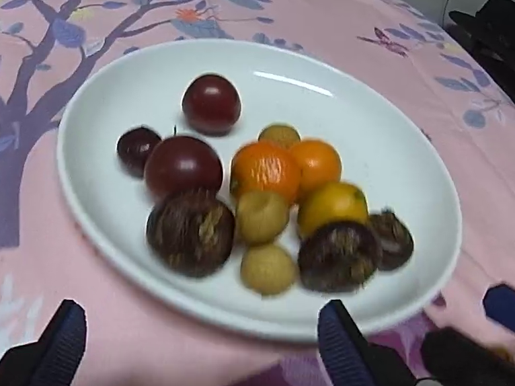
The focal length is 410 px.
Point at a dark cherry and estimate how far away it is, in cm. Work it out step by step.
Position in the image: (212, 99)
Endpoints: (188, 87), (235, 122)
Apparent size = sqrt((235 - 188)**2 + (122 - 87)**2) = 59 px
Real size ~ 3.8 cm
Distance from the camera = focal length * real size / apparent size = 410 * 3.8 / 59 = 26.4 cm
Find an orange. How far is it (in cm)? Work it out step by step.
Position in the image: (260, 166)
Endpoints: (230, 167), (300, 176)
Apparent size = sqrt((300 - 230)**2 + (176 - 167)**2) = 71 px
Real size ~ 3.7 cm
Distance from the camera = focal length * real size / apparent size = 410 * 3.7 / 71 = 21.4 cm
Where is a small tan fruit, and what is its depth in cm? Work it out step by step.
Position in the image: (267, 269)
Endpoints: (243, 257), (293, 282)
Apparent size = sqrt((293 - 243)**2 + (282 - 257)**2) = 56 px
Real size ~ 2.7 cm
Distance from the camera = focal length * real size / apparent size = 410 * 2.7 / 56 = 19.8 cm
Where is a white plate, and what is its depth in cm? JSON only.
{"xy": [387, 154], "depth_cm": 29.0}
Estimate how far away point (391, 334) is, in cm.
20.0
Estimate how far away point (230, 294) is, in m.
0.198
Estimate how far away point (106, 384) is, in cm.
16.5
